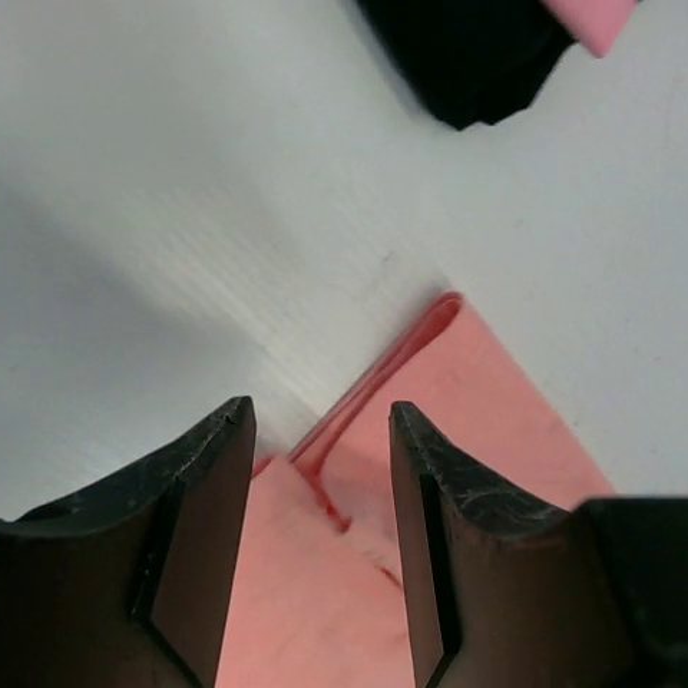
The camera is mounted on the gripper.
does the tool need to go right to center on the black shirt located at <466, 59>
Yes
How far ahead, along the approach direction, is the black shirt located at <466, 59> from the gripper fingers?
Around 4.7 inches to go.
